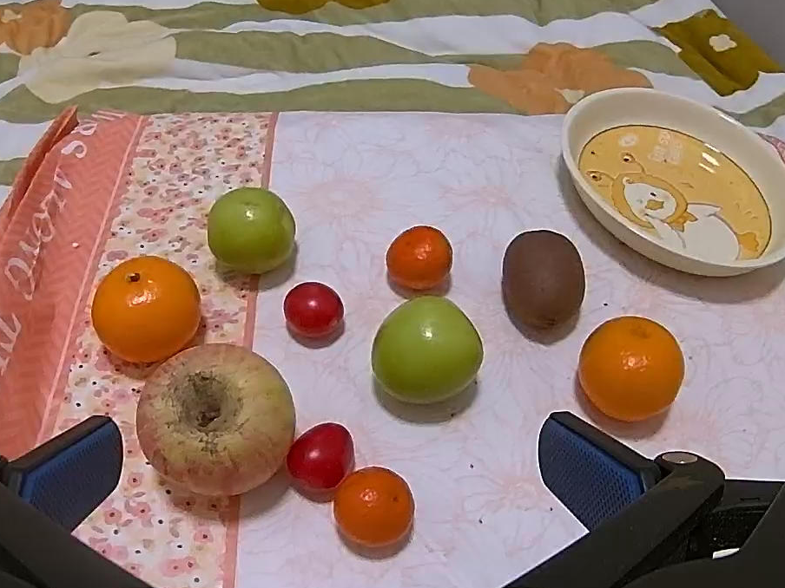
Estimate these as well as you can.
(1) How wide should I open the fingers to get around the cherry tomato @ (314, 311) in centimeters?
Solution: ~3.3cm
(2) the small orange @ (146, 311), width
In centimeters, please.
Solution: ~6.0cm
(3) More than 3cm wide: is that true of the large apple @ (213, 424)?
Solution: yes
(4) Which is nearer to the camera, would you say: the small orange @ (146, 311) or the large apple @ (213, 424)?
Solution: the large apple
